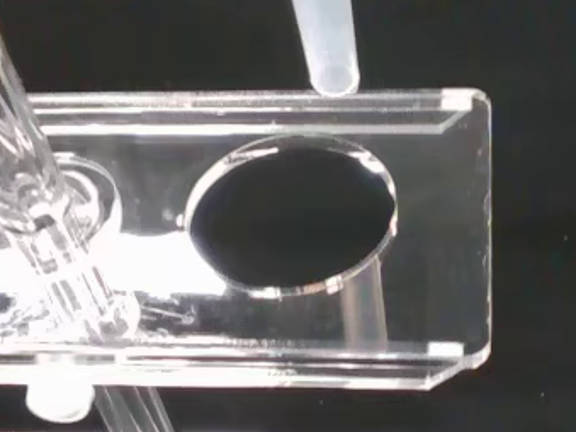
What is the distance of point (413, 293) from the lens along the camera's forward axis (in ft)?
0.664

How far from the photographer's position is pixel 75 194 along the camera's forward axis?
23.3 centimetres

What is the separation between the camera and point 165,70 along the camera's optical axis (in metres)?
0.561

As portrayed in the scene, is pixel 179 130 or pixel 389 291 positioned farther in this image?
pixel 179 130

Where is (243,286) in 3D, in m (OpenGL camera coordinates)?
(-0.009, -0.014, -0.211)

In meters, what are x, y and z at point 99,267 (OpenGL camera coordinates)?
(-0.039, -0.011, -0.220)

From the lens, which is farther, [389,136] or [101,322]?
[389,136]

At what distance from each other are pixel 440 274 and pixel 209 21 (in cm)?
40.7

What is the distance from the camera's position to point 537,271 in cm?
43.6

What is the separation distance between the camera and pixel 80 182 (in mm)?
235

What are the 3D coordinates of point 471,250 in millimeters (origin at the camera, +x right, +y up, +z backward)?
(37, -7, -207)

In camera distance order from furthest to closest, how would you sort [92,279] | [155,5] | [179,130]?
[155,5], [179,130], [92,279]

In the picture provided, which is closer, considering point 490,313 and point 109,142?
point 490,313

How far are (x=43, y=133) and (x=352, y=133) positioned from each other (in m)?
0.067

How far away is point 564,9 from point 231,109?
362 mm

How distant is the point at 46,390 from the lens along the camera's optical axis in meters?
0.235

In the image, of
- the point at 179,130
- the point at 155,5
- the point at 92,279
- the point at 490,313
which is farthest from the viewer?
the point at 155,5

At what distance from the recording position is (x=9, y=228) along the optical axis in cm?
22.9

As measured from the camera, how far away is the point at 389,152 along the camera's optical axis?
0.230m

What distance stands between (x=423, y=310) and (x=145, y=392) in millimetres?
111

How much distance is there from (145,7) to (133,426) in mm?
359

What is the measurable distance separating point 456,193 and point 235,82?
34.1 cm

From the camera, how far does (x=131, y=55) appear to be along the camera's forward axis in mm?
574
